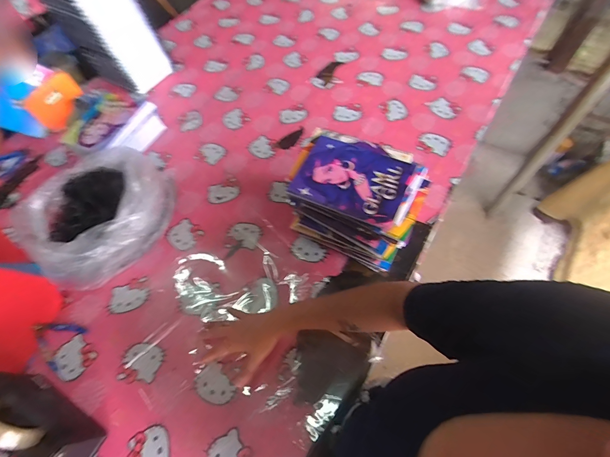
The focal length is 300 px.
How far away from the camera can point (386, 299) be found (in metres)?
0.472

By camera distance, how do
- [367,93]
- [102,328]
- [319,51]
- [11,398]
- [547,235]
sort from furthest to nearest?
[547,235]
[319,51]
[367,93]
[102,328]
[11,398]

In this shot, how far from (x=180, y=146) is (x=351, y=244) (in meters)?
0.605

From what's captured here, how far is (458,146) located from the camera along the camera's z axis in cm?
81.1

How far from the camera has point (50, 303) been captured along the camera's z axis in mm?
665

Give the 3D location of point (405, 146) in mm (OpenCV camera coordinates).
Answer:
(281, -230, 849)

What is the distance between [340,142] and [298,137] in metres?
0.286

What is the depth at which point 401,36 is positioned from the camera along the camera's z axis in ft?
3.441

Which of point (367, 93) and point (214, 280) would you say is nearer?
point (214, 280)

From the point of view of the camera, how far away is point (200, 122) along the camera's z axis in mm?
924

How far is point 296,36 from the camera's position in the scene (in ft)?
3.668

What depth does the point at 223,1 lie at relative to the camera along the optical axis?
4.280 feet

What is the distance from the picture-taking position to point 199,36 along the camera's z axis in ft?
3.886

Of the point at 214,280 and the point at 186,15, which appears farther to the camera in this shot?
the point at 186,15

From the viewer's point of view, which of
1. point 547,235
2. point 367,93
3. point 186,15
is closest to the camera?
point 367,93

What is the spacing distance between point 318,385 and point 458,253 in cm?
139.1

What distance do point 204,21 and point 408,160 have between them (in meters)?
1.176

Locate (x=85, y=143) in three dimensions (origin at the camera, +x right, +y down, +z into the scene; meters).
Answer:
(-0.581, -0.224, 0.807)

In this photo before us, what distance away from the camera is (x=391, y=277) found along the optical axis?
637 millimetres

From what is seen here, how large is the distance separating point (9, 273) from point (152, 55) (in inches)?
29.80

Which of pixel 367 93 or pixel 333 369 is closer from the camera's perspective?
pixel 333 369

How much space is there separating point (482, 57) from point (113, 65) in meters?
1.215

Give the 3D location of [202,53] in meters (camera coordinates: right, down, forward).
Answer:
(-0.380, -0.649, 1.132)
